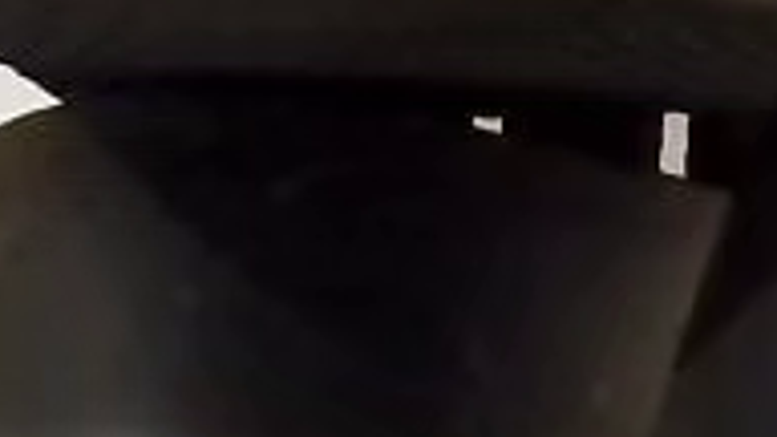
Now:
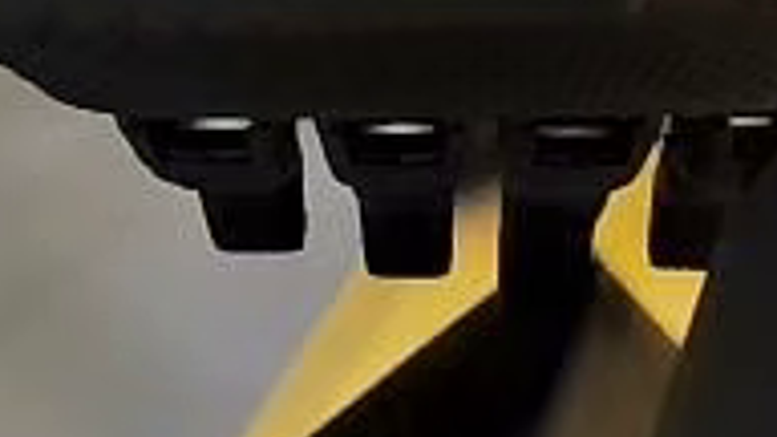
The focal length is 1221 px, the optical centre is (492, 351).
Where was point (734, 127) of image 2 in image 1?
on the gripper
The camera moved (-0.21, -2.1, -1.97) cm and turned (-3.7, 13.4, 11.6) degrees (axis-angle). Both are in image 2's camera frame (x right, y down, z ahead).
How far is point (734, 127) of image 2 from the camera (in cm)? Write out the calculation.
Same point in image 1: it moves with the camera, so can't triangulate
Depth by eye ~ 10.4 cm
